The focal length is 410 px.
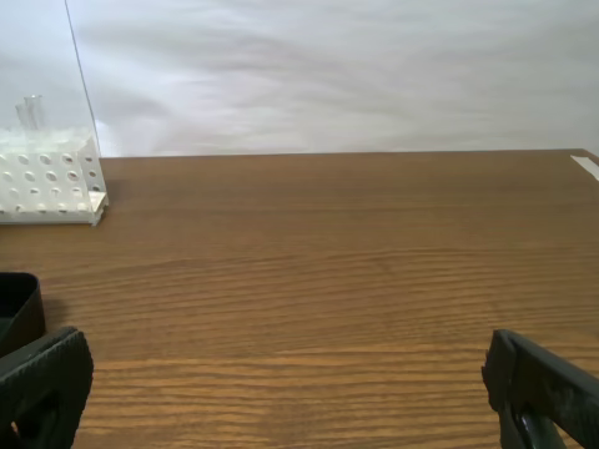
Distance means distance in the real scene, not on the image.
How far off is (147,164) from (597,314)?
1.821 ft

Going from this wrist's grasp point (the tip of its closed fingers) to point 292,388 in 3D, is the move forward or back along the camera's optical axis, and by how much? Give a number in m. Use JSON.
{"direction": "forward", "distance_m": 0.185}

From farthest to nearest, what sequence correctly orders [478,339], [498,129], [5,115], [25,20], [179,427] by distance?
[498,129] > [5,115] > [25,20] > [478,339] > [179,427]

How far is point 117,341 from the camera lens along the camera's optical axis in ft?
1.03

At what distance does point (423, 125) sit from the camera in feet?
2.06

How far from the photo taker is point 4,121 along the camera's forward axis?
563 millimetres

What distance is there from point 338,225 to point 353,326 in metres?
0.15

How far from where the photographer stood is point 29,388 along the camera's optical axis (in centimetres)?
7.6

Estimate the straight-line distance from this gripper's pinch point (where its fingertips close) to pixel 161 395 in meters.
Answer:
0.22

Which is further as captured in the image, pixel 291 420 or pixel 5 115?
pixel 5 115

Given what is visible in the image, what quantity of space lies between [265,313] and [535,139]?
556 mm

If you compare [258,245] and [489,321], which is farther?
[258,245]

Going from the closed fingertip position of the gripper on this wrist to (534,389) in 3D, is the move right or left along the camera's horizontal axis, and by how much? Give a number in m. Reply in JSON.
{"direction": "right", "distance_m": 0.049}

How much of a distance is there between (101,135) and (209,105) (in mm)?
165

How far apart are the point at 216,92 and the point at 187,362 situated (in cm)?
39.9

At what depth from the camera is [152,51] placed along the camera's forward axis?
1.759 feet

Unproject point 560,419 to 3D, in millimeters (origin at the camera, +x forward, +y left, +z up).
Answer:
(73, -46, -34)

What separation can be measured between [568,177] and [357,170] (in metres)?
0.30

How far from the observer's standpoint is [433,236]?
45.1 centimetres

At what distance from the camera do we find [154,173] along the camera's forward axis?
1.842 feet

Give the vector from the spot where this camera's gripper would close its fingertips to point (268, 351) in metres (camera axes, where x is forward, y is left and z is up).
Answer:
(0.211, 0.021, -0.065)

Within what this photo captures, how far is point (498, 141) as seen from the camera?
65.6 centimetres

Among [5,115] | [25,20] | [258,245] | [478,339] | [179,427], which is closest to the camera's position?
[179,427]

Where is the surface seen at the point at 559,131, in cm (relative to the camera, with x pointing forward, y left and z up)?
(65.7, -41.1, 14.7)

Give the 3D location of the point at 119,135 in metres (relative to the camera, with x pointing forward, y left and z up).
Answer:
(0.590, 0.265, 0.131)

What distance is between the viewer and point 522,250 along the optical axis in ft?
1.42
